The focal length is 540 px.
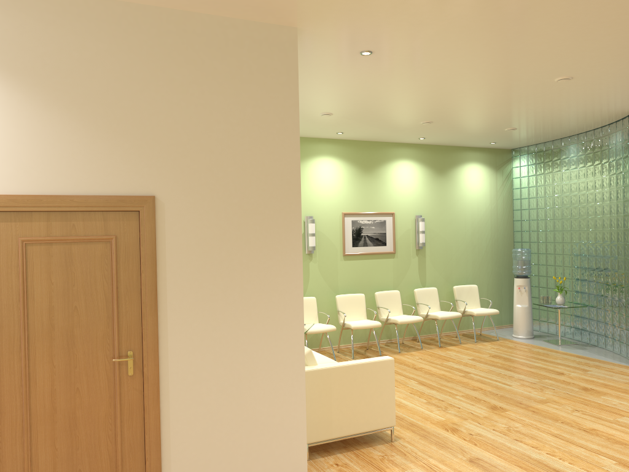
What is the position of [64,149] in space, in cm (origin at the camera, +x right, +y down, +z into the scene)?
(-151, -53, 330)

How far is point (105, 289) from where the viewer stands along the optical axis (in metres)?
3.40

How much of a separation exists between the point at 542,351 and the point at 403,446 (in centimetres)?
437

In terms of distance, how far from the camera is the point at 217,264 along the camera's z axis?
3.70 meters

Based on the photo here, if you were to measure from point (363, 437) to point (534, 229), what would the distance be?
6.34 metres

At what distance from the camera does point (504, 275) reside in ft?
33.4

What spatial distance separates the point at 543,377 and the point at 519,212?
4144mm

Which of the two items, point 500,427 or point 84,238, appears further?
point 500,427

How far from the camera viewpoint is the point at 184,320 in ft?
11.8

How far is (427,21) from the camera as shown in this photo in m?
3.90

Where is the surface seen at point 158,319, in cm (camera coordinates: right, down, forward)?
(-101, 54, 353)

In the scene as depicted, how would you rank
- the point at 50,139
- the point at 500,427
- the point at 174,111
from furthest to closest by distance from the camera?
the point at 500,427
the point at 174,111
the point at 50,139

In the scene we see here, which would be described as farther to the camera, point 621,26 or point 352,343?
point 352,343

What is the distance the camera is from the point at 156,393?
11.5 feet

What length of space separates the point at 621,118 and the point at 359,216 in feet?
13.1

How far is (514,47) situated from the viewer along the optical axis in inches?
177

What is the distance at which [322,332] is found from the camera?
306 inches

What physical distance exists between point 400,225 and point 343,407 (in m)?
5.07

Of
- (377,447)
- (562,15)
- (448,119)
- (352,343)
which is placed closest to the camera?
(562,15)

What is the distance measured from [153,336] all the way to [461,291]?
698 centimetres

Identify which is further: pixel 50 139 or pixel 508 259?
pixel 508 259

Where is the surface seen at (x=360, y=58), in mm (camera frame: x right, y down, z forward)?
(393, -1528, 4679)

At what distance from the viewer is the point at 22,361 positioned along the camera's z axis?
320 cm
